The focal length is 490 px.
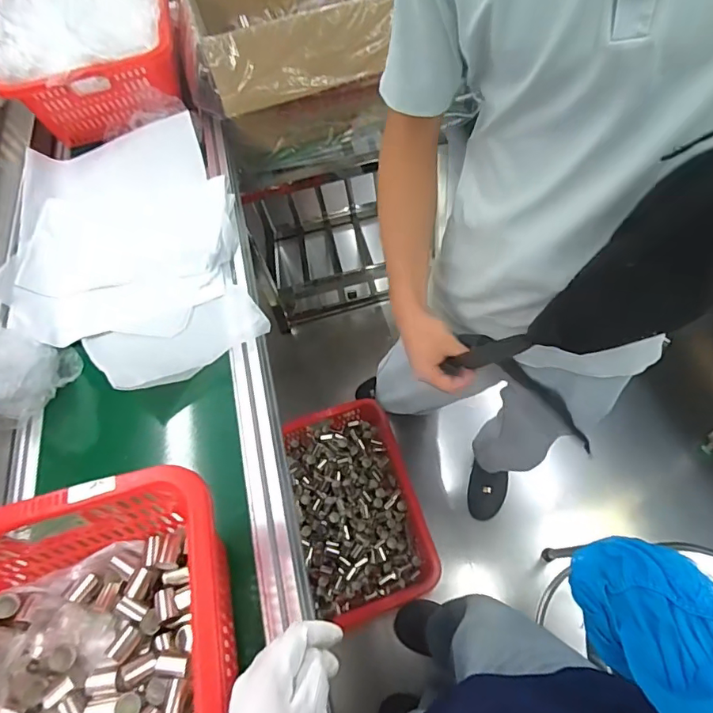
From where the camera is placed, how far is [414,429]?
5.081ft

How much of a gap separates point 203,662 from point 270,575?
202 mm

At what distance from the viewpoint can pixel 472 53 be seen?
1.610ft

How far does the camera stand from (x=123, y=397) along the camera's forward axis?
0.84 meters

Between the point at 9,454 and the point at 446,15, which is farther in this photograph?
the point at 9,454

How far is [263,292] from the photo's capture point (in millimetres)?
1648

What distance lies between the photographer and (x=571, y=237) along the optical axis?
545 millimetres

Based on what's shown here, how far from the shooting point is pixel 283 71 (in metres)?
1.05

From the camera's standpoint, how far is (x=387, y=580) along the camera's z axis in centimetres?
123.8

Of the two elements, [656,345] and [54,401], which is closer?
[656,345]

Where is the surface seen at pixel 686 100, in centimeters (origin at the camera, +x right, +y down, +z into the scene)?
(29.0, -22.5, 40.8)

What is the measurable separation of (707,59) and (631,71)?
5.9 cm

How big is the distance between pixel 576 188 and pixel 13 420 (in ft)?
2.81

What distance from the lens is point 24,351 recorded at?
788 mm

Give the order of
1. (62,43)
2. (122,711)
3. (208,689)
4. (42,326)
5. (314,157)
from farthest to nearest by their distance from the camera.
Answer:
(314,157)
(62,43)
(42,326)
(122,711)
(208,689)

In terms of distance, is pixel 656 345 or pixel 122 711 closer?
pixel 122 711

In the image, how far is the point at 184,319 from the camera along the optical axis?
2.871ft

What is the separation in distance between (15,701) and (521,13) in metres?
0.88

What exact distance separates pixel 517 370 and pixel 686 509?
116.3 cm

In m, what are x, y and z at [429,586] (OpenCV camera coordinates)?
(0.176, 0.536, 1.167)

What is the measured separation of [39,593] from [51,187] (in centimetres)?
79.4

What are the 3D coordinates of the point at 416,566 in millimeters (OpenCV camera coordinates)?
(158, 527, 1259)

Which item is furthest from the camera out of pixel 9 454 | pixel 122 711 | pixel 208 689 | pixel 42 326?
pixel 42 326
